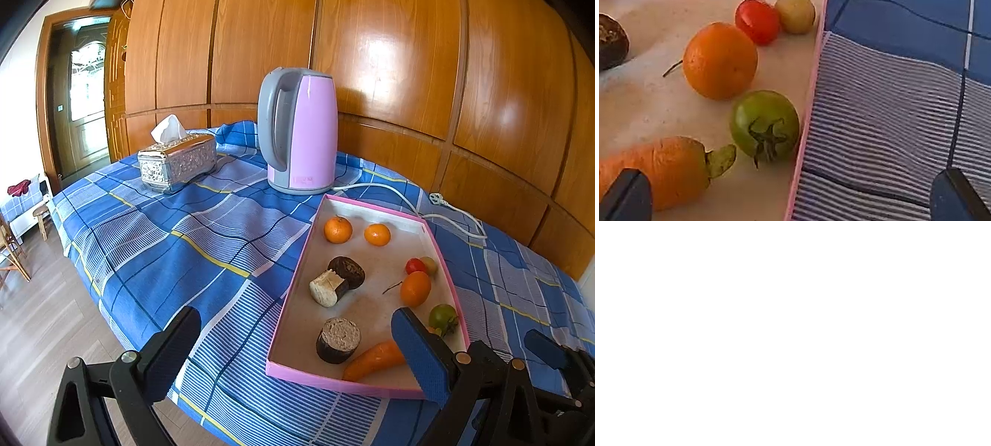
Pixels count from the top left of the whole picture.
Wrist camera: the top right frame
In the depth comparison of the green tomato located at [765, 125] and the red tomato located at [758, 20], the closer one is the green tomato.
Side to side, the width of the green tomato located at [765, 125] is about 3.2 cm.
